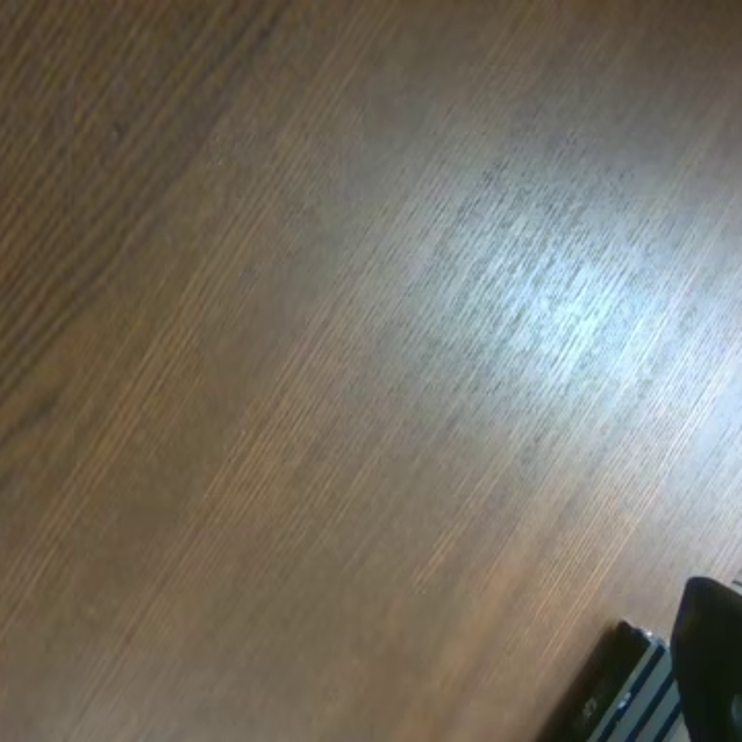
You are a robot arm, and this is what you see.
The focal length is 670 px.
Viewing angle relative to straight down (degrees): 26°
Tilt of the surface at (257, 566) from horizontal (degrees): 0°
